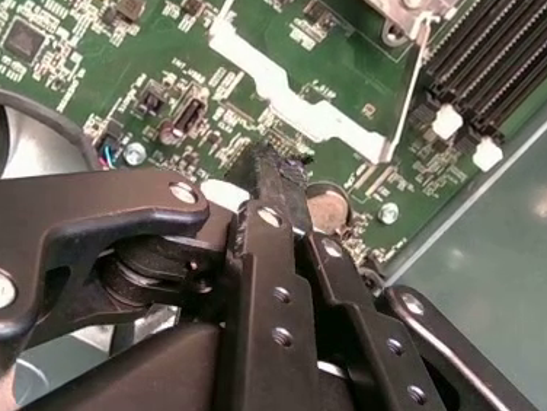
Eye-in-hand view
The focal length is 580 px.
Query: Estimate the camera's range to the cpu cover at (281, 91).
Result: 20.4 centimetres
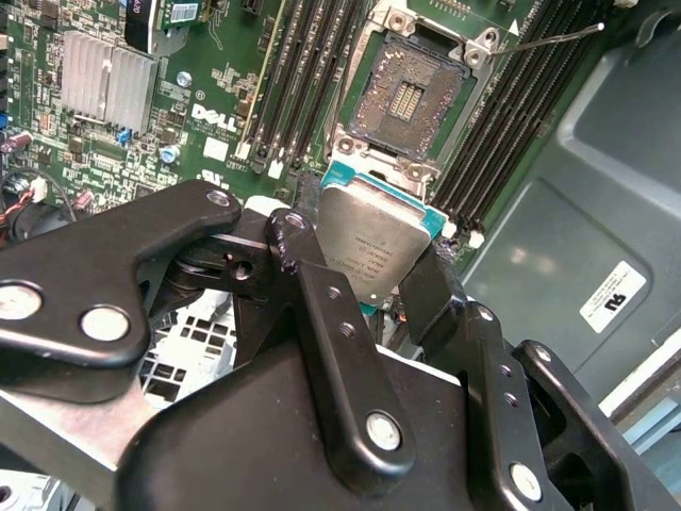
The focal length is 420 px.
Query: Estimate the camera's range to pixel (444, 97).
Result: 23.9 centimetres
